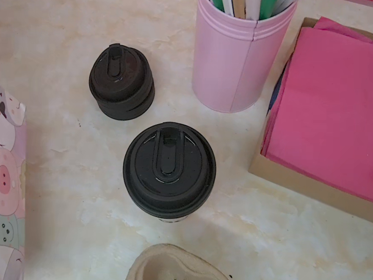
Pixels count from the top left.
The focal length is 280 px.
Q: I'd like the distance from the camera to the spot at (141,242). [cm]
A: It's 34.7 cm away.
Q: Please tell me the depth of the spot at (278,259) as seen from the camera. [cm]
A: 34.8 cm from the camera.
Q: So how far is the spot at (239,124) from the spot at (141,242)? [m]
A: Around 0.205 m.
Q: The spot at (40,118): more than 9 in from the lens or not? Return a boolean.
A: True
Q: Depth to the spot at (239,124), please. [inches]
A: Somewhere near 16.6 in.
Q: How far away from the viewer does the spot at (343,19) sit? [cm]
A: I'd say 50.8 cm.
